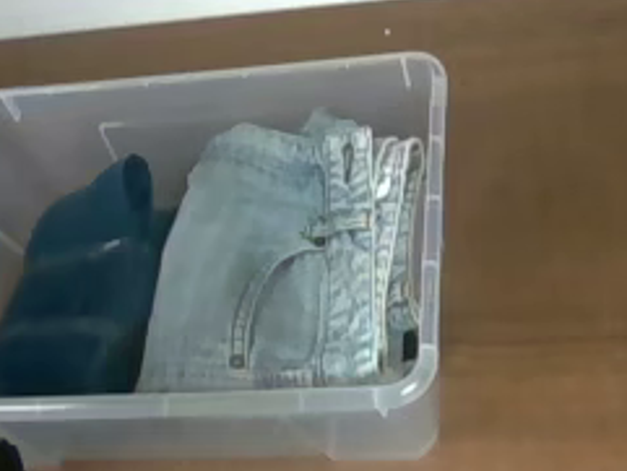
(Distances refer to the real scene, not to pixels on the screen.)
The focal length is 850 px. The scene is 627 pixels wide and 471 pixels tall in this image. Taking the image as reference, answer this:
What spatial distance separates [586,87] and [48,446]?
1.712 feet

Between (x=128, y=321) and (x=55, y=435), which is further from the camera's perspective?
(x=128, y=321)

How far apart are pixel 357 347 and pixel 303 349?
3.6 centimetres

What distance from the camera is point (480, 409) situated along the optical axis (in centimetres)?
59.1

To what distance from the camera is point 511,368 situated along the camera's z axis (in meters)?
0.602

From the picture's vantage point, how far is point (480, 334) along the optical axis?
0.624 m

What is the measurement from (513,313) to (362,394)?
0.198 metres

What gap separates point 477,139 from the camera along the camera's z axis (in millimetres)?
735

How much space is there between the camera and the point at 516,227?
0.671 metres

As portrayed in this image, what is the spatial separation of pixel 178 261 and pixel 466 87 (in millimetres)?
324

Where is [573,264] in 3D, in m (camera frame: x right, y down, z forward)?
(0.203, 0.023, 0.638)

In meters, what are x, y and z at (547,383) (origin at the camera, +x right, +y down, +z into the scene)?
(0.167, 0.105, 0.588)

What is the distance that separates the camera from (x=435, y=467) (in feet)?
1.892

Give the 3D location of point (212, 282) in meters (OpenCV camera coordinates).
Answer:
(-0.066, 0.031, 0.595)

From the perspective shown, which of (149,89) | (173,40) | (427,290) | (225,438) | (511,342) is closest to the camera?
(427,290)

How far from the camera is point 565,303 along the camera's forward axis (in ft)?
2.035

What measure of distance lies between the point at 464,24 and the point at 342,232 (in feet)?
1.132

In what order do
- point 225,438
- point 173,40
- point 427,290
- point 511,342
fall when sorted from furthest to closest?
point 173,40 → point 511,342 → point 225,438 → point 427,290

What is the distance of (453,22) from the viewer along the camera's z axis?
0.834 m

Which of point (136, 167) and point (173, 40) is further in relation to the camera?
point (173, 40)

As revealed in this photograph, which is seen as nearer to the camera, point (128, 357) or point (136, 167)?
point (128, 357)

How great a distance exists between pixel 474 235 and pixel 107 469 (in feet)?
1.062

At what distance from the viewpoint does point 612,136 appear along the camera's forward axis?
699 millimetres
